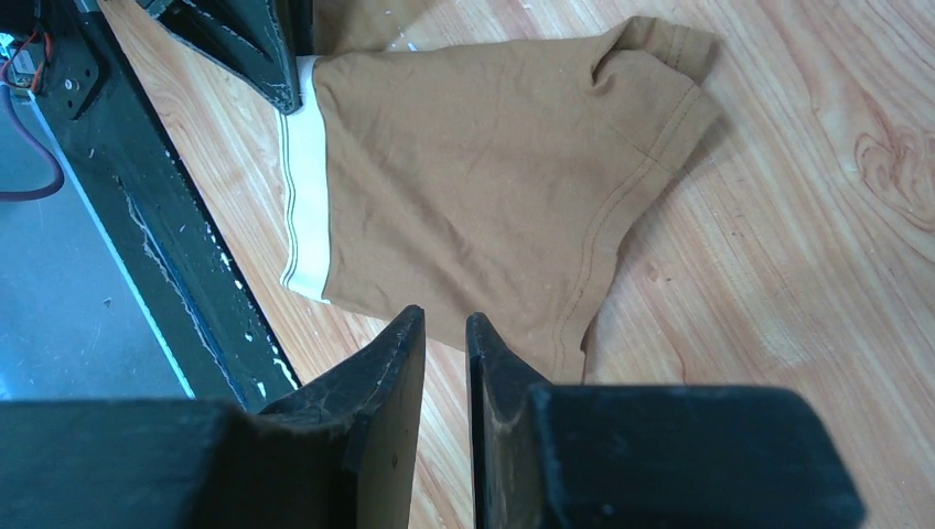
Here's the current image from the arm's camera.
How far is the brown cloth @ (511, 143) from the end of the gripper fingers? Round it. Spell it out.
thirteen centimetres

